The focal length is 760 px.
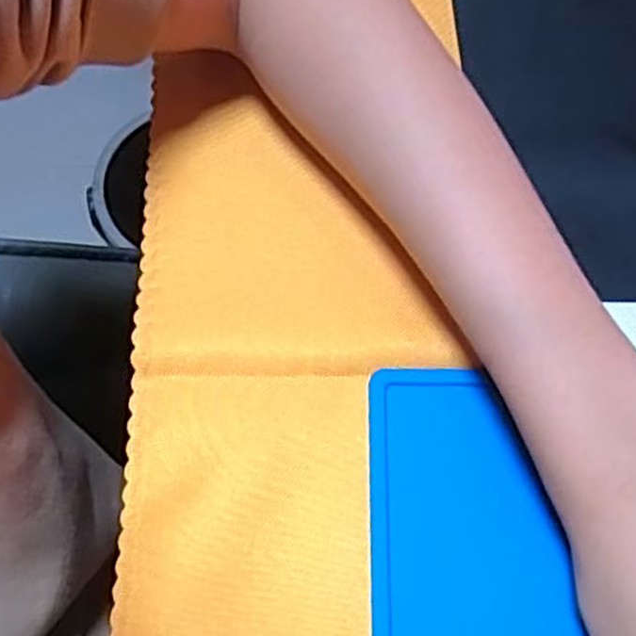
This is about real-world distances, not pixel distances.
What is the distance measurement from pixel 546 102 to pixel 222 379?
6.96 inches

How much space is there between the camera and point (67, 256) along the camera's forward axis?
489 mm

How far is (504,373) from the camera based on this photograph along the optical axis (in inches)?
8.82

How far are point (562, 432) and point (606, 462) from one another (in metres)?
0.01

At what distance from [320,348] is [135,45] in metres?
0.12

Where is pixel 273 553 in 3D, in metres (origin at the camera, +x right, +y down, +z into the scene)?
(-0.014, 0.076, 0.234)

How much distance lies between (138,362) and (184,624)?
91mm

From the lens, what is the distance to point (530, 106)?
321mm

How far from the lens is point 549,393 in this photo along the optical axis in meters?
0.22

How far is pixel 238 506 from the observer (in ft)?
0.79

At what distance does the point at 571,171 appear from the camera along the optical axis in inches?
12.02

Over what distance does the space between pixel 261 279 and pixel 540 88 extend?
0.14 m

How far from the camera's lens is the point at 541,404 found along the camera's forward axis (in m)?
0.22

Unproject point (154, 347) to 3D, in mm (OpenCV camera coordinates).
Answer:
(-57, 12, 269)

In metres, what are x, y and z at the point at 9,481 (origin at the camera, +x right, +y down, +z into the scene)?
(-0.109, 0.059, 0.270)

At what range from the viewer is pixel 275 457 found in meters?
0.25

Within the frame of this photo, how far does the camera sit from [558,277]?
23.6 cm
